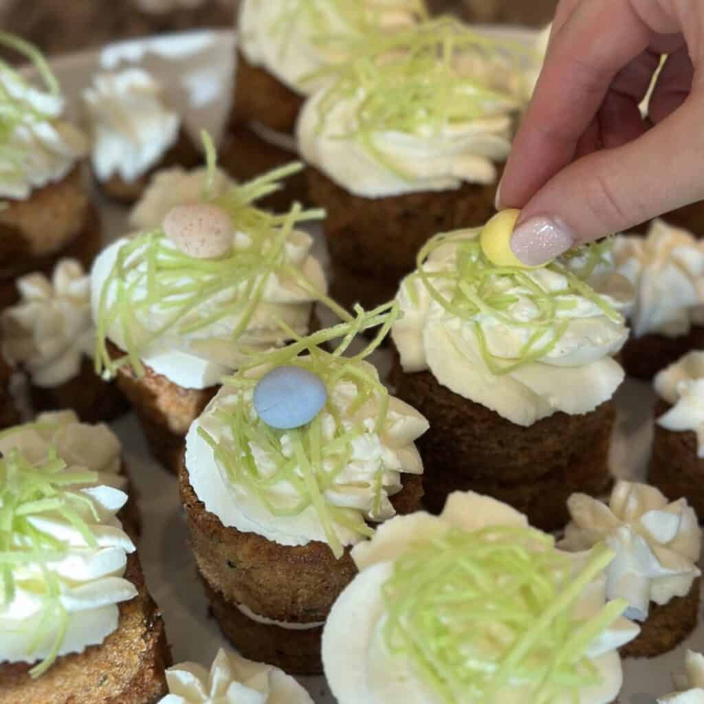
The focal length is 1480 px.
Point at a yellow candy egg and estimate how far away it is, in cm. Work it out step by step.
Pixel: (501, 239)
Edge pixels: (499, 210), (502, 265)
Span in pixels = √((502 − 499)² + (265 − 210)²) = 55 px
Physical span ≈ 1.4 cm
Distance = focal length × physical span ÷ span in pixels = 1480 × 1.4 ÷ 55 = 37.7 cm
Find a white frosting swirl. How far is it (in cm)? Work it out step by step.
Pixel: (533, 380)
Edge pixels: (393, 325), (621, 370)
Span in pixels = √((621 − 393)² + (370 − 325)²) = 232 px
Physical span ≈ 6.1 cm
Distance = focal length × physical span ÷ span in pixels = 1480 × 6.1 ÷ 232 = 38.9 cm
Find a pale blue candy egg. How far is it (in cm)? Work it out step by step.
Pixel: (289, 397)
Edge pixels: (254, 405), (326, 389)
Span in pixels = √((326 − 254)² + (405 − 389)²) = 74 px
Physical span ≈ 1.7 cm
Distance = focal length × physical span ÷ span in pixels = 1480 × 1.7 ÷ 74 = 34.0 cm
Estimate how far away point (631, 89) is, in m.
0.423
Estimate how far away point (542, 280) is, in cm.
38.6
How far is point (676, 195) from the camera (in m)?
0.335
